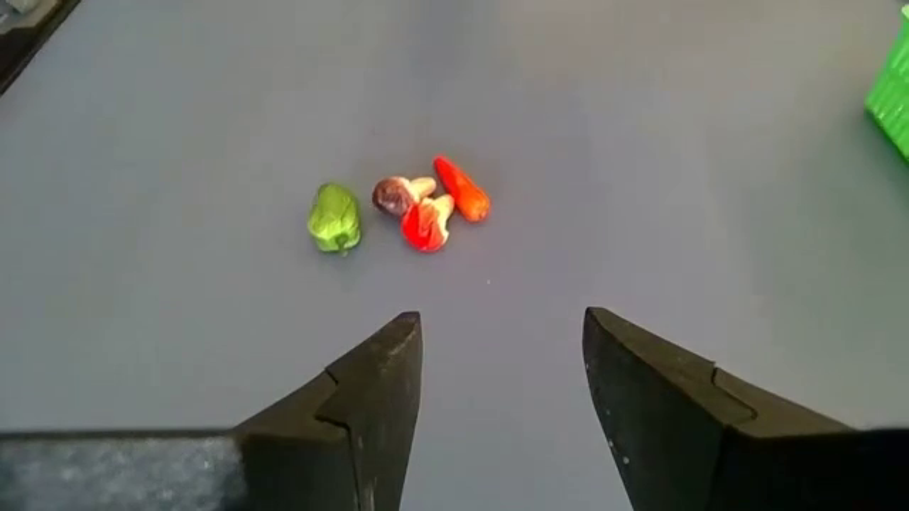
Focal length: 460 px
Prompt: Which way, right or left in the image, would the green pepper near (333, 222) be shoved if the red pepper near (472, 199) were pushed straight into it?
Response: left

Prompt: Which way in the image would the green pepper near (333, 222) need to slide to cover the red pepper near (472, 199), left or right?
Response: right

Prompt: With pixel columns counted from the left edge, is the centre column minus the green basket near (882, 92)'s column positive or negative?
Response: negative

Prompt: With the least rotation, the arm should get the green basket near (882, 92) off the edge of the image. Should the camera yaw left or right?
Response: left

